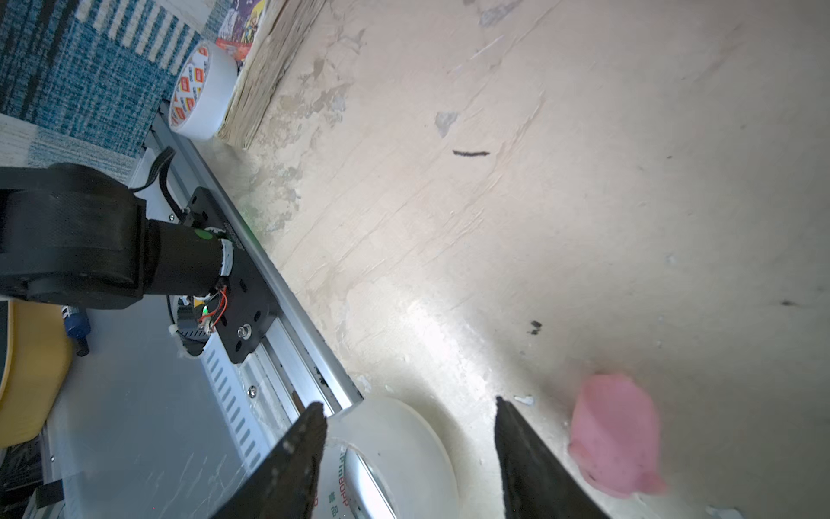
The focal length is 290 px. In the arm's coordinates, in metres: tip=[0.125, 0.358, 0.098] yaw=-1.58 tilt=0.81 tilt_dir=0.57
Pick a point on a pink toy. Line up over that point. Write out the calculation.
Pink toy: pixel (615, 424)
Spot straight below the gripper: (481, 373)
Gap right in the picture: about 0.060 m
Gap up in the picture: about -0.008 m
Picture right, in the arm's axes = (cos(yaw), sin(yaw)) = (cos(-1.58), sin(-1.58)) = (-0.009, -1.000)
Picture up, in the arm's axes = (-sin(yaw), cos(yaw)) = (1.000, -0.009)
Move = gap right * picture right + gap up * picture up = 0.060 * (-0.009, -1.000) + (-0.008) * (1.000, -0.009) = (-0.009, -0.060) m
Target = tip + move = (0.125, 0.358) + (-0.009, -0.060) = (0.116, 0.298) m
Length of the move = sqrt((-0.009)^2 + (-0.060)^2) = 0.061 m
Already lined up (within 0.02 m)? 0.061 >= 0.02, so no
